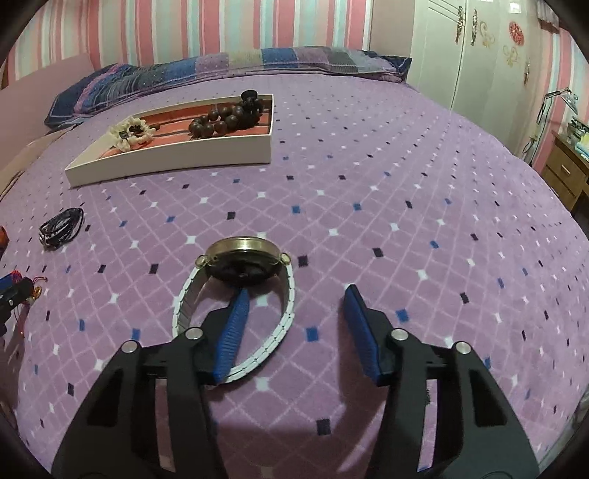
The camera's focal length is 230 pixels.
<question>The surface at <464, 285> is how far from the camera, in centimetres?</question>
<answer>Its depth is about 12.6 centimetres.</answer>
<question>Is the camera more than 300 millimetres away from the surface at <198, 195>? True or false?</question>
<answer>False.</answer>
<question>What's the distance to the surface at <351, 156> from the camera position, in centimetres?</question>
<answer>Maybe 26.3 centimetres.</answer>
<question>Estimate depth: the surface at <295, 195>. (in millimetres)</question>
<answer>The camera is 201 millimetres from the surface at <295, 195>.</answer>
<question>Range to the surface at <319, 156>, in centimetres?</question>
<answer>The depth is 26.0 centimetres.</answer>
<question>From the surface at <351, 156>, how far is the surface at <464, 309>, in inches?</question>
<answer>Straight line: 8.4 inches.</answer>
